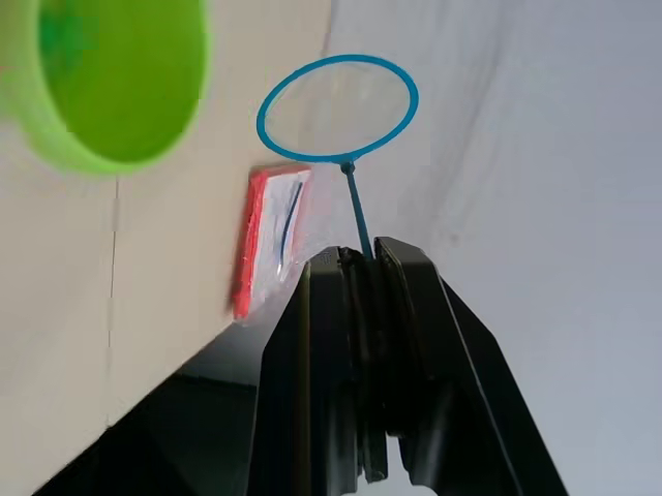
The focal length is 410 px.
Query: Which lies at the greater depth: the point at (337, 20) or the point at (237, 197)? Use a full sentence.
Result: Of the point at (337, 20) and the point at (237, 197), the one with the larger depth is the point at (337, 20).
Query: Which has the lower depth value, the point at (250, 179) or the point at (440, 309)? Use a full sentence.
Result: Comparing the point at (250, 179) with the point at (440, 309), the nearer to the camera is the point at (440, 309).
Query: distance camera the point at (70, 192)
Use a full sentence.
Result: The range from the camera to the point at (70, 192) is 10 inches.
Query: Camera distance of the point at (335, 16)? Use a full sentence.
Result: In camera coordinates, the point at (335, 16) has a depth of 24 inches.
